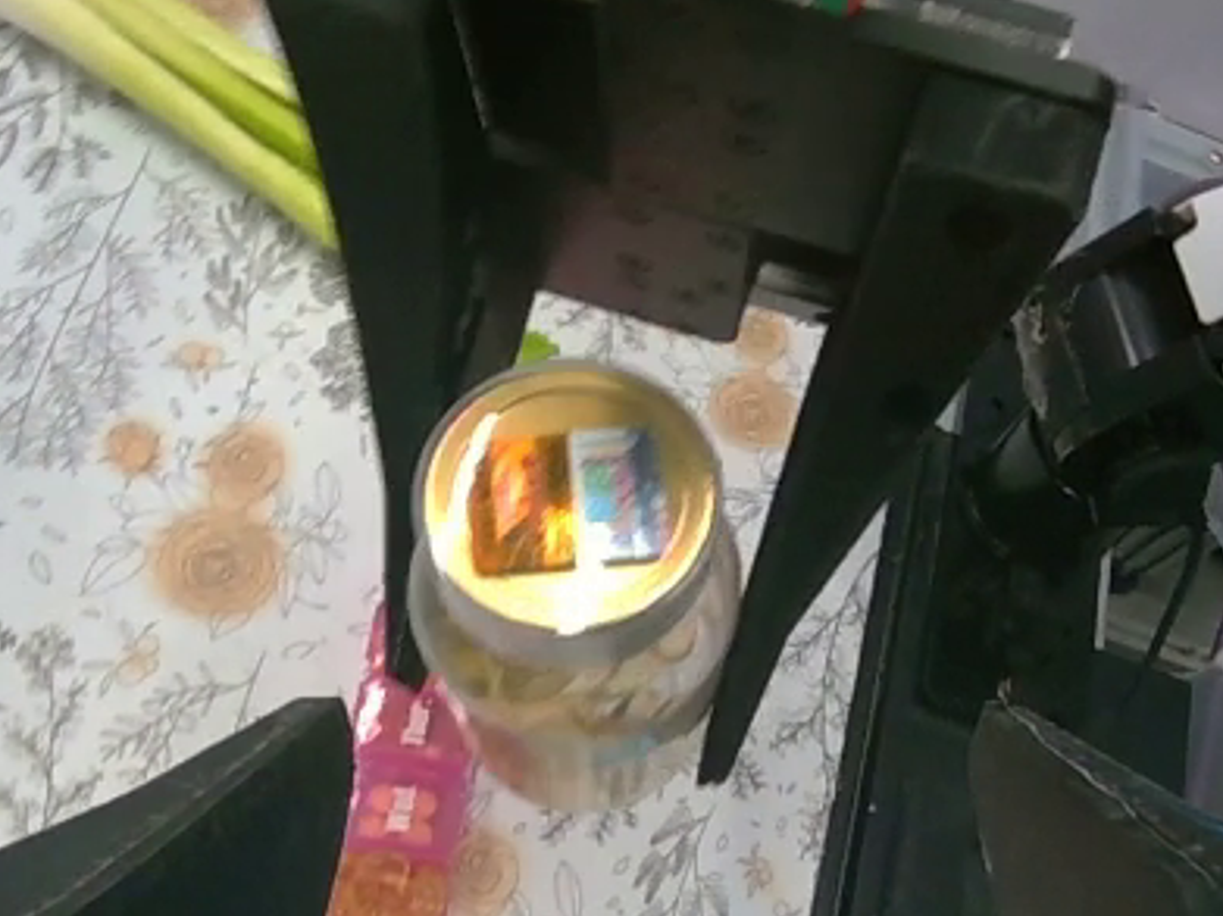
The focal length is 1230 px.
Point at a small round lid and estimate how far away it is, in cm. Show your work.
Position in the image: (567, 476)
Opposite edges: (567, 361), (567, 664)
Size in the image = 664 − 361 = 303 px
Physical size ≈ 4.0 cm
Depth = focal length × physical size ÷ size in the image = 1230 × 4.0 ÷ 303 = 16.2 cm
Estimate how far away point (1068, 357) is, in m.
0.409
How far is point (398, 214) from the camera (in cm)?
16.5
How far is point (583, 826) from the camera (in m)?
0.420
